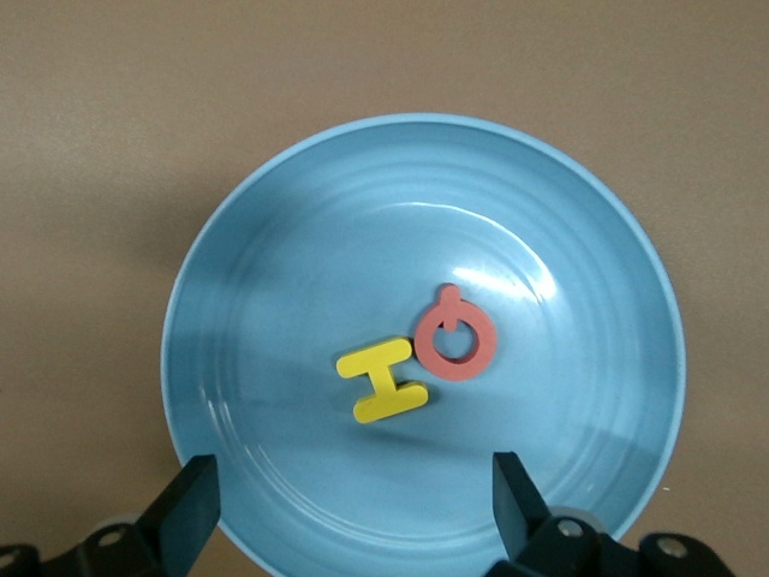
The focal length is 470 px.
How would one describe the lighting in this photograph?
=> The scene is lit softly from above, with bright reflections on the glossy surface.
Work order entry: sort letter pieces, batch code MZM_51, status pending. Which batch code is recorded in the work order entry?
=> MZM_51
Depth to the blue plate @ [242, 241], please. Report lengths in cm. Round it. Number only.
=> 18
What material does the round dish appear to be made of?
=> The dish appears to be made of glossy plastic.
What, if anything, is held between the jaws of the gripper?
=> Nothing is held between the jaws of the gripper.
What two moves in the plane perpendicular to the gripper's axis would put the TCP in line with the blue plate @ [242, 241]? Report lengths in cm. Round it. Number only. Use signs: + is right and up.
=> -5, +8
